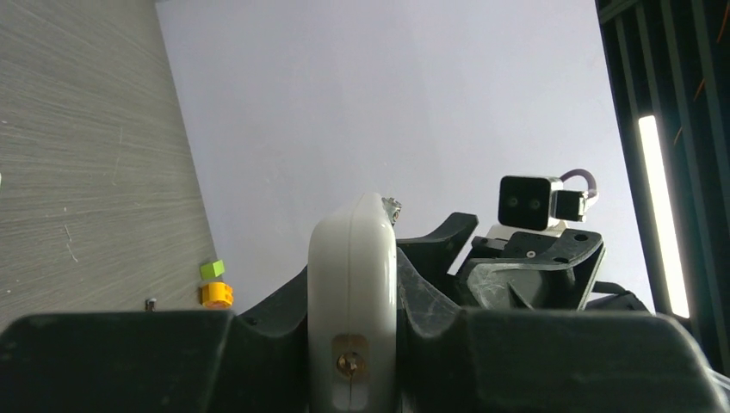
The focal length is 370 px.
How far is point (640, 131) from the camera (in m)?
2.24
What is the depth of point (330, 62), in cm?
77.0
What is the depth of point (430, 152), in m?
0.80
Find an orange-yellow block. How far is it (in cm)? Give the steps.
Position in the image: (216, 290)
Endpoints: (201, 295), (232, 295)
Apparent size = 232 - 201 = 31 px
Actual size ≈ 5.0 cm
Distance = focal length × actual size / apparent size = 370 × 5.0 / 31 = 59.7 cm
